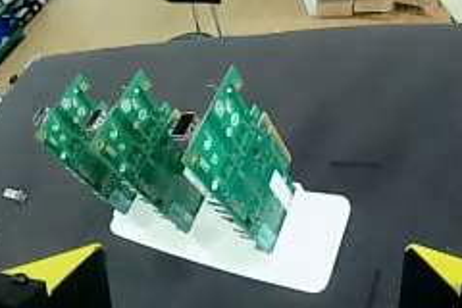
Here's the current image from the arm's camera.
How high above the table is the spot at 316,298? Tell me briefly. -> Its height is 0.0 cm.
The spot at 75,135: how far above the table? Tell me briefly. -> It's 11.9 cm up.
